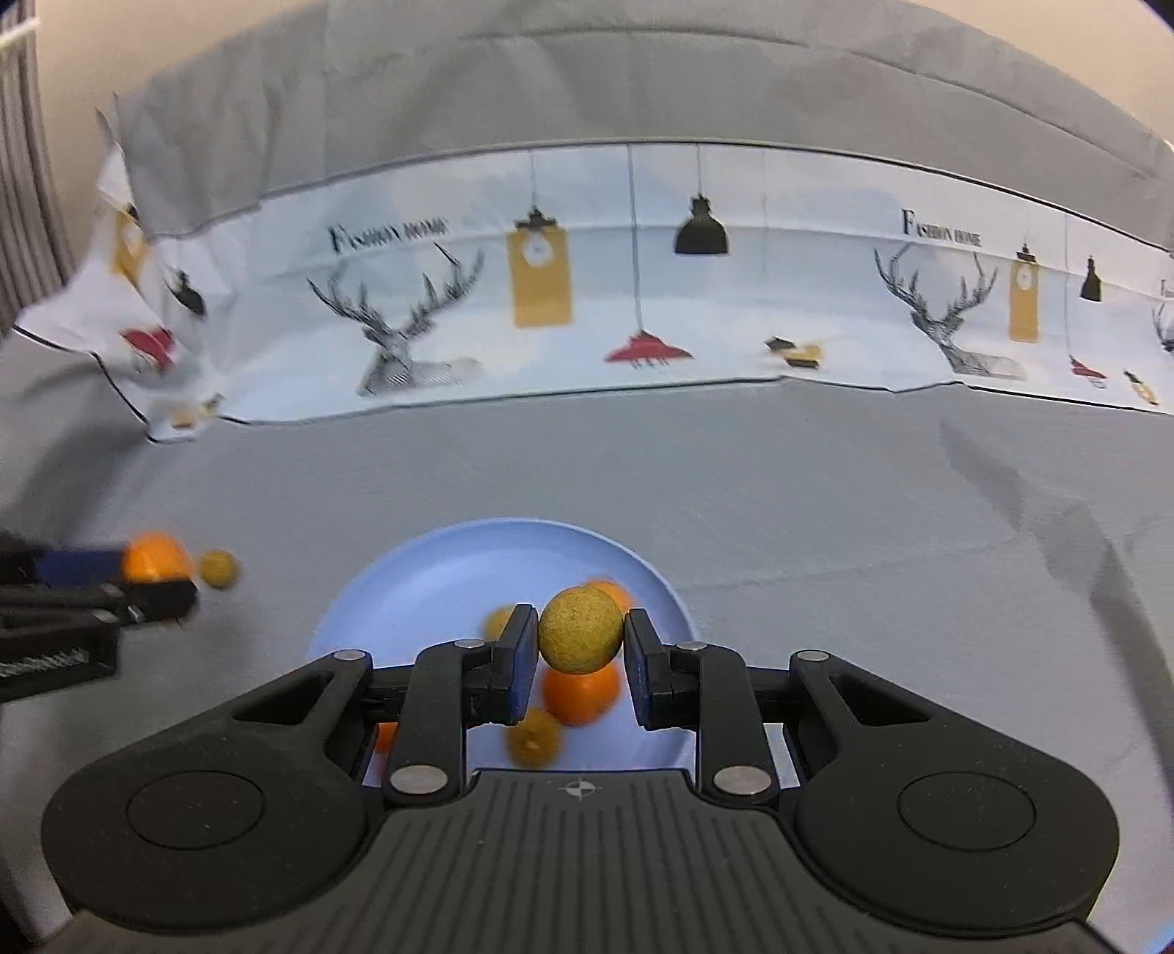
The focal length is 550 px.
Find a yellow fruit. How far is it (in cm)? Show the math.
Pixel: (580, 624)
Opposite edges: (577, 674), (582, 586)
Size in pixels = sqrt((582 - 577)^2 + (674 - 586)^2) = 88 px
Real size ≈ 2.3 cm
Depth = focal length * real size / size in pixels = 550 * 2.3 / 88 = 14.4 cm
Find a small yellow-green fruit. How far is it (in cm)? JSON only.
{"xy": [218, 564], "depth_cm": 30.6}
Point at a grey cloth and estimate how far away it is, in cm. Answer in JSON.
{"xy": [340, 87], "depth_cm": 40.7}
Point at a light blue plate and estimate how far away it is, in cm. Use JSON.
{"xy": [434, 591], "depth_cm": 30.8}
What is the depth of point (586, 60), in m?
0.416
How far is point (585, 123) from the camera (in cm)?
45.3
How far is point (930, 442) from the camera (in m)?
0.390
